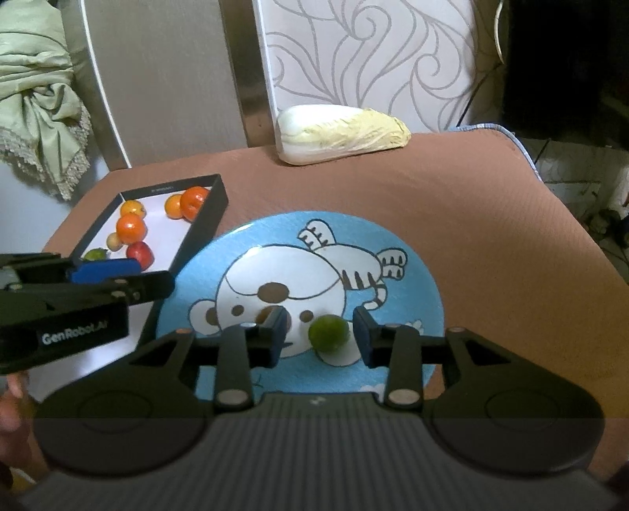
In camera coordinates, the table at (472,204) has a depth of 0.308 metres.
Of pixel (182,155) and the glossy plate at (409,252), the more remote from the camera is pixel (182,155).
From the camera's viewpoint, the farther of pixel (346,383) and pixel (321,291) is pixel (321,291).
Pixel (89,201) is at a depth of 0.434 metres.
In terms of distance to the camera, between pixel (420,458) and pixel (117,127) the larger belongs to pixel (117,127).
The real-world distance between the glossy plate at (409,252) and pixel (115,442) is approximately 0.216 metres.
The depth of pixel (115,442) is 0.034 metres.
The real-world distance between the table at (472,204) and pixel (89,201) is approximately 0.637 metres.
